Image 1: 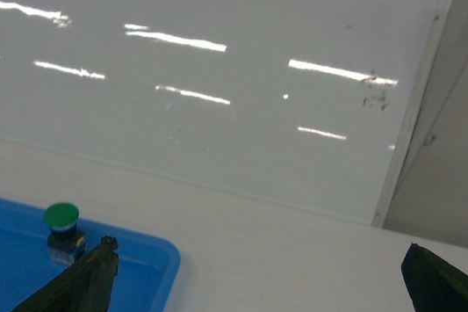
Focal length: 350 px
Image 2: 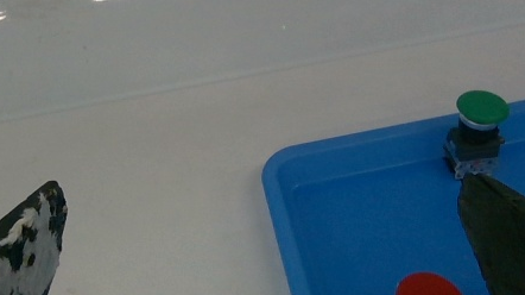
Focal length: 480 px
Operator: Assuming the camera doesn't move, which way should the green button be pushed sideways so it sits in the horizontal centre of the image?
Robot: Left.
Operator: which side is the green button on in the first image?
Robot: Left.
